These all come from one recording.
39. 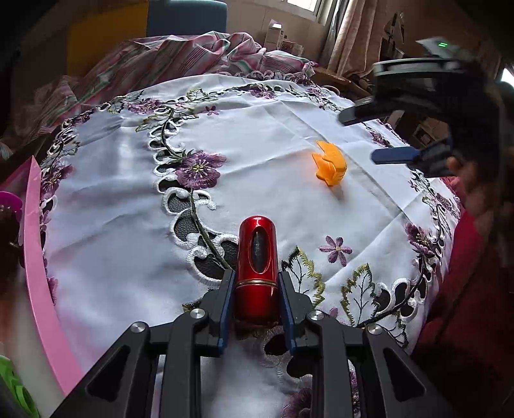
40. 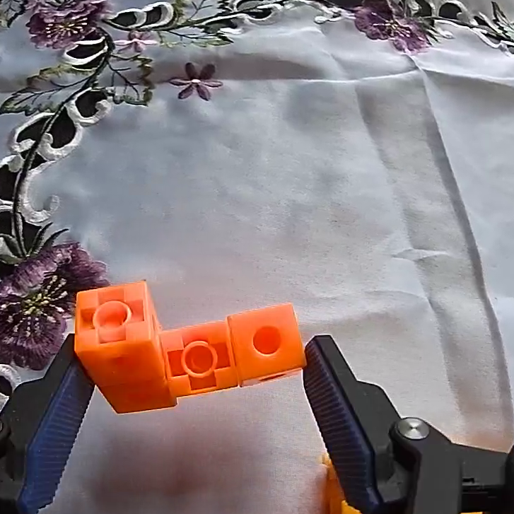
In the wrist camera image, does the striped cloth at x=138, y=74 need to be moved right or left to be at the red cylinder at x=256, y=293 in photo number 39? Right
